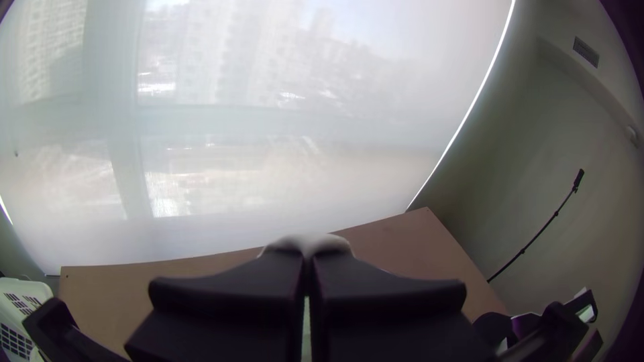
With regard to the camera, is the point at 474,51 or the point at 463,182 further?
the point at 463,182

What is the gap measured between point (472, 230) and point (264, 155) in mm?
1970

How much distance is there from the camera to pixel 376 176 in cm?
92.6

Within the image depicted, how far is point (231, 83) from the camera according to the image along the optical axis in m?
0.455

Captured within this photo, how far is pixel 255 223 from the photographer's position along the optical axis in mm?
818

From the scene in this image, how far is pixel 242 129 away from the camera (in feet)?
1.817

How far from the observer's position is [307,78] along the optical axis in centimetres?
52.4

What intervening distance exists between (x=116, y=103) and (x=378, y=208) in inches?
44.15

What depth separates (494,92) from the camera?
0.857m

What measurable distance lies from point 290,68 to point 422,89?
499 millimetres

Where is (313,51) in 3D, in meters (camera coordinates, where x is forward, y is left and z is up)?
(0.477, -0.018, 0.313)

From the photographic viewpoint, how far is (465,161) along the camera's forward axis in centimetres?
118.9

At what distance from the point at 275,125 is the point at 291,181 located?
0.724 feet

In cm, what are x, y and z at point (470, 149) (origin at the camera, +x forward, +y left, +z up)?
(111.4, -98.2, 21.8)

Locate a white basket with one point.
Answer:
(25, 292)

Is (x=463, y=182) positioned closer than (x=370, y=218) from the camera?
No

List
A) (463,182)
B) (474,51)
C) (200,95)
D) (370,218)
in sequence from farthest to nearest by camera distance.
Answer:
1. (463,182)
2. (370,218)
3. (474,51)
4. (200,95)

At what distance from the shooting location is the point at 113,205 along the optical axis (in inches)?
19.20
